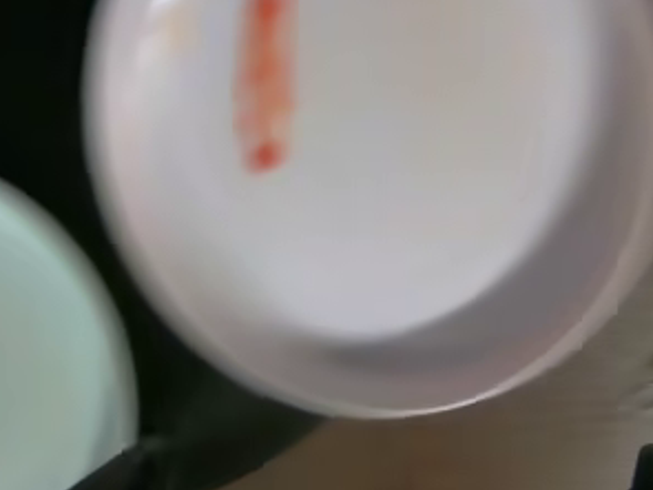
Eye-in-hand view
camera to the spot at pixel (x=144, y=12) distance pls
25 cm
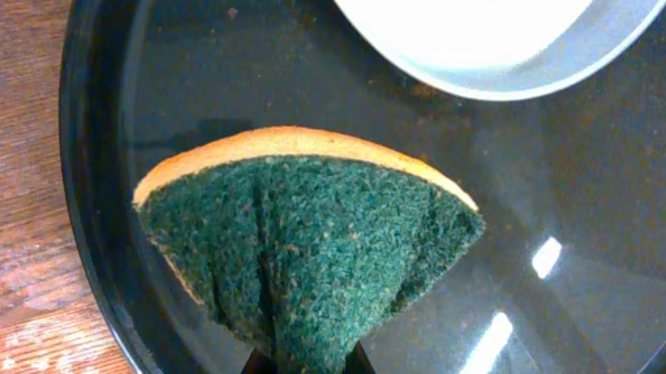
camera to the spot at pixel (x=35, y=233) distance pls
16 cm
